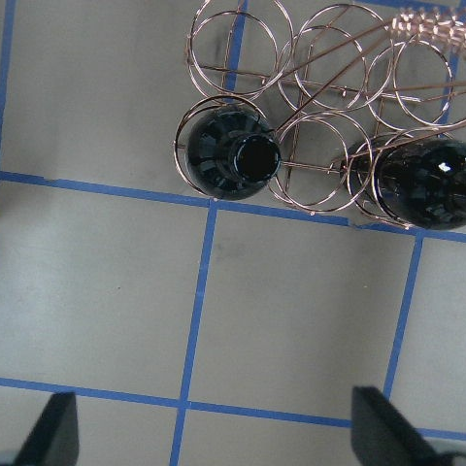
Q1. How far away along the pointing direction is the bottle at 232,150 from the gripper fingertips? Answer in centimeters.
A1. It's 9.9 cm.

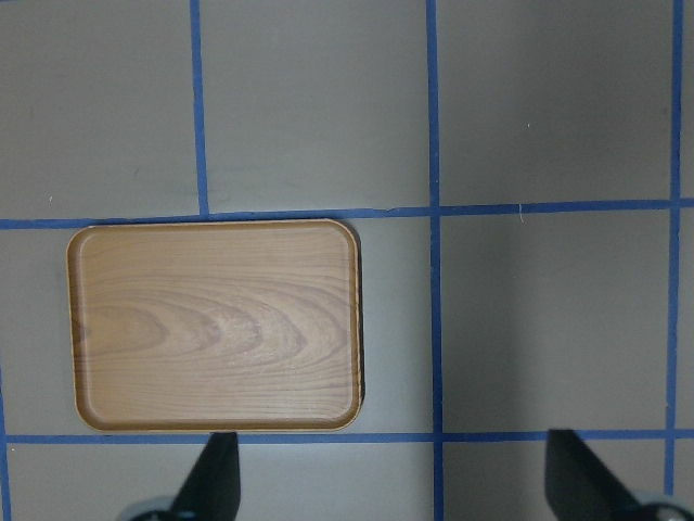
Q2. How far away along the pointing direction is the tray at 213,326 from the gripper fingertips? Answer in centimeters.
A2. It's 37.4 cm.

